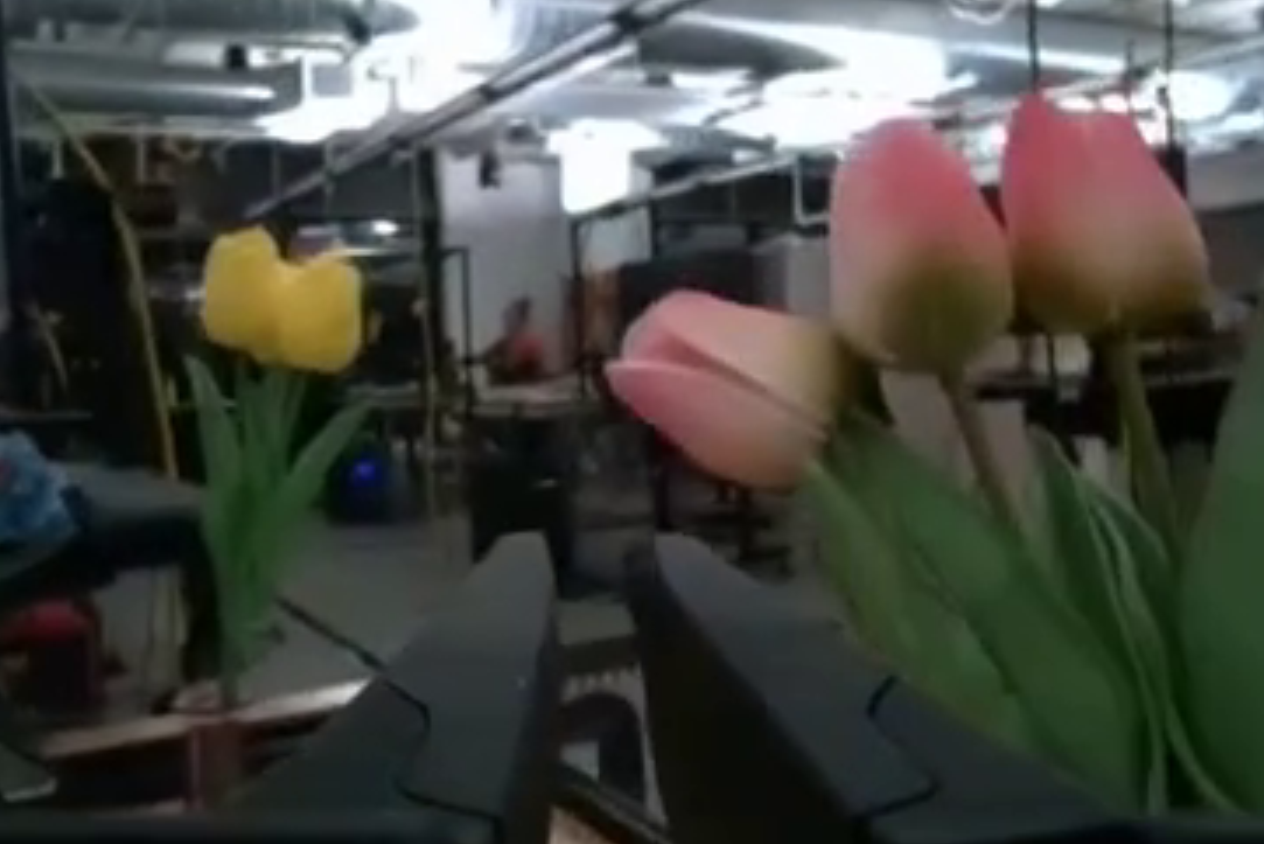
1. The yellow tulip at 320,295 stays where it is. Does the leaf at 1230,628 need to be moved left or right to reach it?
Left
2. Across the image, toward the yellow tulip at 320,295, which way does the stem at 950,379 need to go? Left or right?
Left
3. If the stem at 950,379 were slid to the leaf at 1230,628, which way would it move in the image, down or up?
Down
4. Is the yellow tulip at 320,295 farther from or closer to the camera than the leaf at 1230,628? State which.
Farther
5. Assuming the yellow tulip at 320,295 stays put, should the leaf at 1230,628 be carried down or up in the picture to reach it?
Up
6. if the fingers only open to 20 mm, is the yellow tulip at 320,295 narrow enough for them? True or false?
False
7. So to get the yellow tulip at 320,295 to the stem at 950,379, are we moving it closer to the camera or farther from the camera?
Closer
